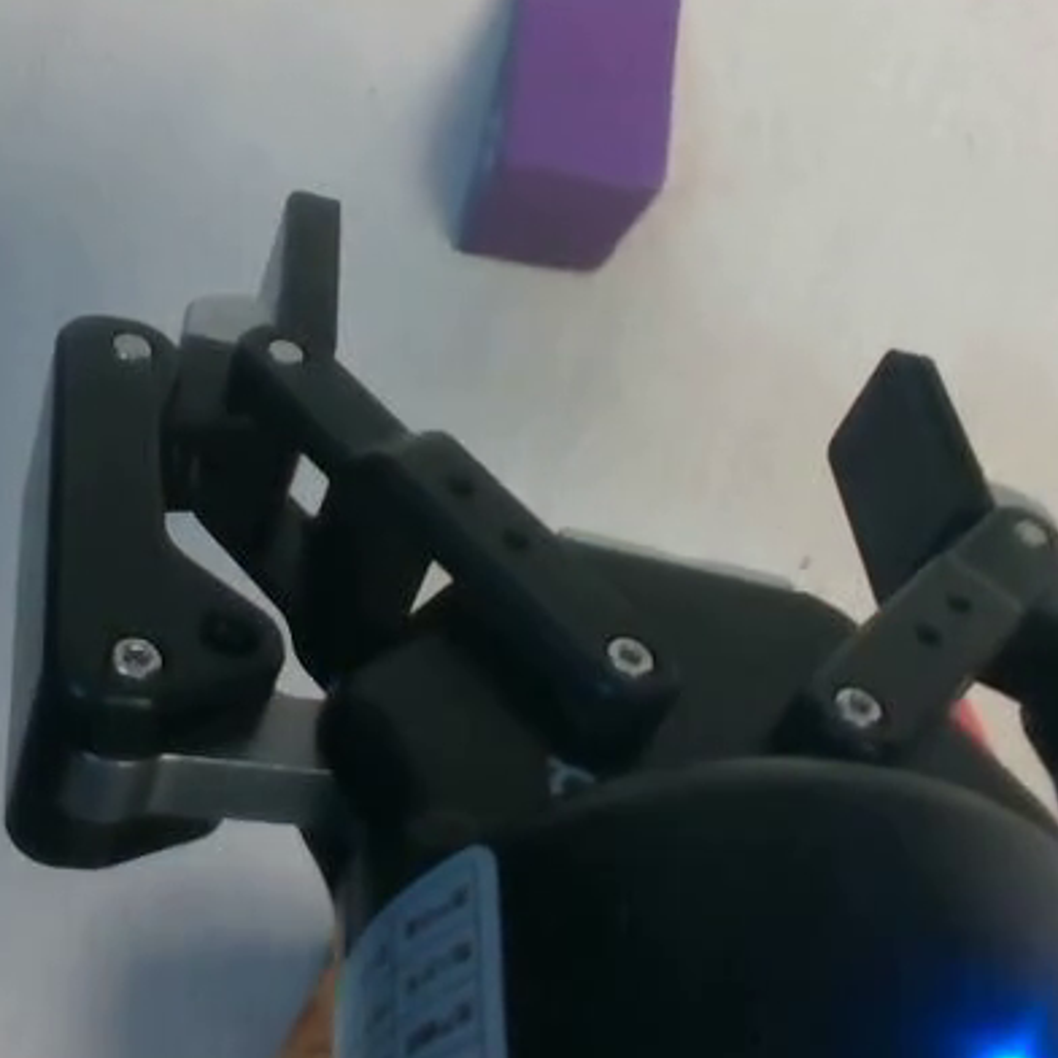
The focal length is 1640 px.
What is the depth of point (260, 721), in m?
0.149
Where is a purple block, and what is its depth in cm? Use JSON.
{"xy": [576, 136], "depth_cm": 28.7}
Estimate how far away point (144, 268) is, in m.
0.331
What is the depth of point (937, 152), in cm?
31.9
